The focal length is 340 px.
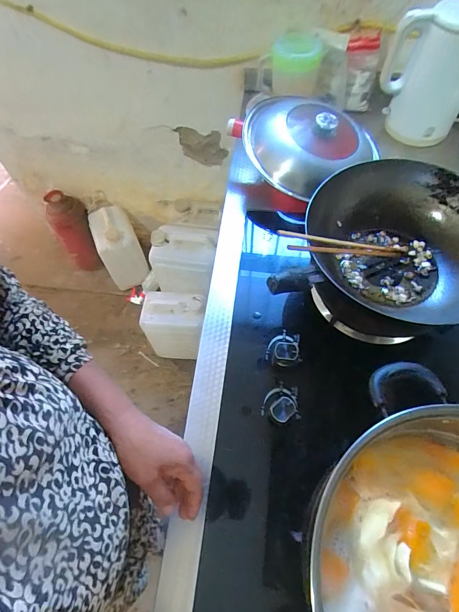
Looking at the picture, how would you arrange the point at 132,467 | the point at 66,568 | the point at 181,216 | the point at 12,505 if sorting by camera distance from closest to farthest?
the point at 12,505 < the point at 66,568 < the point at 132,467 < the point at 181,216

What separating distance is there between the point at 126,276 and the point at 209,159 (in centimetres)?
65.6

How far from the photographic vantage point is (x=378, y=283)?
1.872 feet

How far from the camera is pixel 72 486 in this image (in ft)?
0.914

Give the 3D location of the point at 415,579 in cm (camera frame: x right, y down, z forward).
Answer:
(18.1, 26.6, 33.1)

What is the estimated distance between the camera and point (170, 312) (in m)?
1.190

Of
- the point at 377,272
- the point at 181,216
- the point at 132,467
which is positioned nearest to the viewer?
the point at 132,467

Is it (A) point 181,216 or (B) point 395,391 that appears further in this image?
(A) point 181,216

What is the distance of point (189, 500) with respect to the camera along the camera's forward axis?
1.247 feet

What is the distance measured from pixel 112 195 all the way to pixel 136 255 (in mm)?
309

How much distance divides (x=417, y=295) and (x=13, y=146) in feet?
4.695

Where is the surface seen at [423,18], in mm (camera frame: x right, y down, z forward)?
(456, -677, 802)

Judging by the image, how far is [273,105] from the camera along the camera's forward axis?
81.1cm

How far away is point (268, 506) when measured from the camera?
769mm

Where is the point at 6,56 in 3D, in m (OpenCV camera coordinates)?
(-0.730, -0.816, 1.116)

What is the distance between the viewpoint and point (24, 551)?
22.5cm

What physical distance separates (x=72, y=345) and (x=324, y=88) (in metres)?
1.057

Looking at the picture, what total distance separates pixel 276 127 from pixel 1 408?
31.82 inches

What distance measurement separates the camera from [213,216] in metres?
1.350

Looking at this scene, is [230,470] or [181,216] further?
[181,216]

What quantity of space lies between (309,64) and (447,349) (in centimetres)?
77.9

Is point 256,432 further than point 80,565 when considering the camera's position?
Yes

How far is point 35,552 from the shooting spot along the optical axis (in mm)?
233
